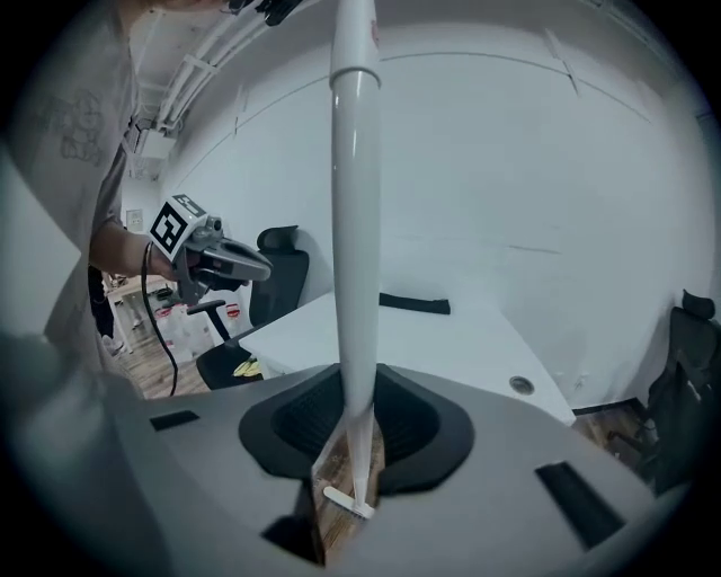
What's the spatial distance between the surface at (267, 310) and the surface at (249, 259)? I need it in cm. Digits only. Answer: 90.7
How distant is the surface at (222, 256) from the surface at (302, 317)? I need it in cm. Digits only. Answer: 47.7
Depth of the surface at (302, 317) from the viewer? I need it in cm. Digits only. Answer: 64.8
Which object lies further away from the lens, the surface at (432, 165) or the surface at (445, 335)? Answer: surface at (432, 165)
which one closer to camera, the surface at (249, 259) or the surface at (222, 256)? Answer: surface at (222, 256)
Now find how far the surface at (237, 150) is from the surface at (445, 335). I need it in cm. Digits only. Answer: 198.8
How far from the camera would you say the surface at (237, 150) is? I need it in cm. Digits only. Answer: 105.2
